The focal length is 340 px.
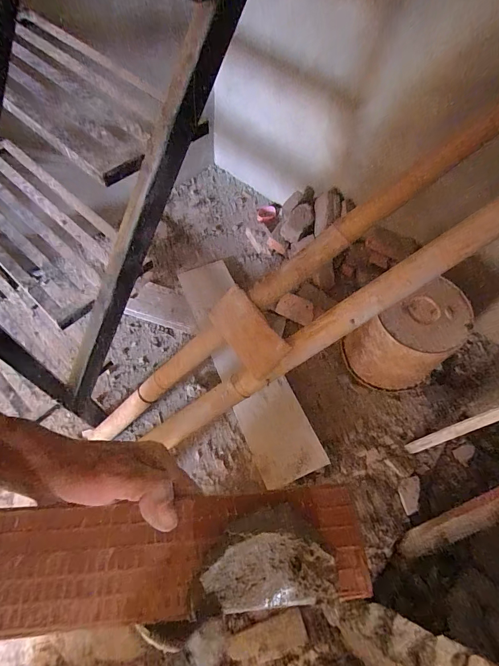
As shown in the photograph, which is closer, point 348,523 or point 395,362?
point 348,523

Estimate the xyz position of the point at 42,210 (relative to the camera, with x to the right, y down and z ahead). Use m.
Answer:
(-0.527, -0.311, 0.868)

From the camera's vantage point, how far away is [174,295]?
1330 mm

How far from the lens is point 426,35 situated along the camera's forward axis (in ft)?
3.487

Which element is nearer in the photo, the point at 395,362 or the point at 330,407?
the point at 395,362

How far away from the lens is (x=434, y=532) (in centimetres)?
90.9

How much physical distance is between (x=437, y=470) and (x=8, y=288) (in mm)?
1541

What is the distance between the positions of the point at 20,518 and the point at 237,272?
1218 millimetres

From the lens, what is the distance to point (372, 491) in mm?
1042

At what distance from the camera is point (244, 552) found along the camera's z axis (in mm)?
219

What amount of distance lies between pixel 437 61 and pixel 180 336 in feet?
4.187

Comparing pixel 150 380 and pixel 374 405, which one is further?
pixel 374 405

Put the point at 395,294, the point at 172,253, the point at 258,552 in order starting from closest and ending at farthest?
1. the point at 258,552
2. the point at 395,294
3. the point at 172,253

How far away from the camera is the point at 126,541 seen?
0.227 m

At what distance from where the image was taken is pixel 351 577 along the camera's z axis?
0.755 ft

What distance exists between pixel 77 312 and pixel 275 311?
71.8 centimetres

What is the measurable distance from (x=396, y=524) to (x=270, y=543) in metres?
0.979

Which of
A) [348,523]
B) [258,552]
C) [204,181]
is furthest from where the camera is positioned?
[204,181]

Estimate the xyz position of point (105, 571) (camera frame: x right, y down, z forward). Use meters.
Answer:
(-0.093, 0.153, 0.219)

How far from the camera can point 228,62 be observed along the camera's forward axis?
1.155m

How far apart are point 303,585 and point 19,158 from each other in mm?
1237

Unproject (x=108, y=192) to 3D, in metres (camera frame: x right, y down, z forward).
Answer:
(-0.450, -0.448, 1.087)

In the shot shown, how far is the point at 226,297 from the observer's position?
2.580 ft
